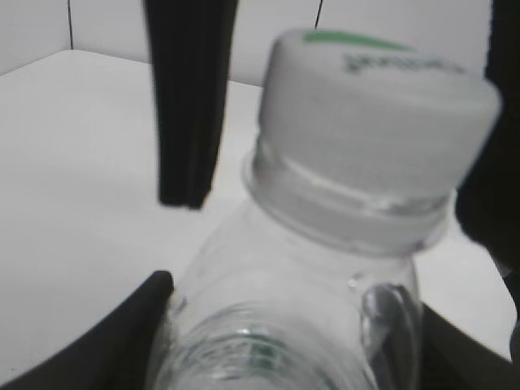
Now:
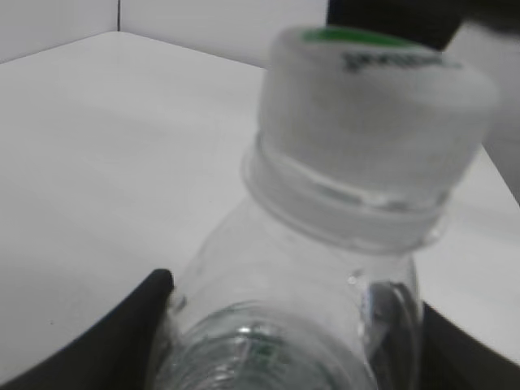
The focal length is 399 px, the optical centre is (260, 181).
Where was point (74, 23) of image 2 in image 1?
[24, 48]
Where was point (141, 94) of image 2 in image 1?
[97, 118]
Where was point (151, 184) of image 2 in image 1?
[109, 215]
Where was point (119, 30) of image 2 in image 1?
[72, 48]
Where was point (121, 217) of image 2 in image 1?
[79, 253]
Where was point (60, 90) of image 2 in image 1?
[13, 121]
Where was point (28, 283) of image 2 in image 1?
out of view
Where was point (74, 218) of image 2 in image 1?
[32, 258]
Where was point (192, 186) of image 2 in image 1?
[150, 213]
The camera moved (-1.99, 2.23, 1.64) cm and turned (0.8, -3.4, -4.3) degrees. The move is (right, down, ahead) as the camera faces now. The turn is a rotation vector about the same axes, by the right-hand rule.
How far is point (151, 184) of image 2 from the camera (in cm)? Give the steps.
In image 1: (109, 215)
Lens distortion: small
Corrected for the turn = (109, 215) rotated by (-0.8, 3.4, 4.3) degrees = (133, 210)
Disparity in y = 210 - 184 = 26 px
Pixels from centre = 210 - 181 = 29 px
Depth = (focal length * move down - pixels from centre * move ahead) / disparity = (399 * 2.23 - 29 * 1.64) / 26 = (889.77 - 47.56) / 26 = 842.21 / 26 = 32.4 cm
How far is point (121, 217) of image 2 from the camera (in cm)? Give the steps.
In image 1: (79, 253)
Lens distortion: small
Corrected for the turn = (79, 253) rotated by (-0.8, 3.4, 4.3) degrees = (102, 244)
Disparity in y = 244 - 217 = 27 px
Pixels from centre = 244 - 181 = 63 px
Depth = (focal length * move down - pixels from centre * move ahead) / disparity = (399 * 2.23 - 63 * 1.64) / 27 = (889.77 - 103.32) / 27 = 786.45 / 27 = 29.1 cm
